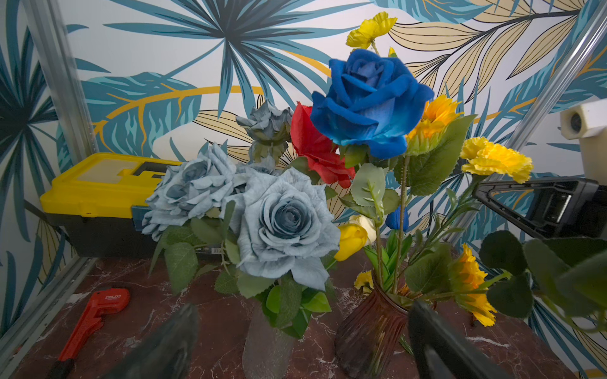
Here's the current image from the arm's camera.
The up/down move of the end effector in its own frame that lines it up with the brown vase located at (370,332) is 264 millimetres down.
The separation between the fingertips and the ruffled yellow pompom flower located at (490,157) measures 260 millimetres.
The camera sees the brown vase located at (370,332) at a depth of 346 millimetres.
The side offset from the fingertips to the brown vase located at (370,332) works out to 110 millimetres to the right.
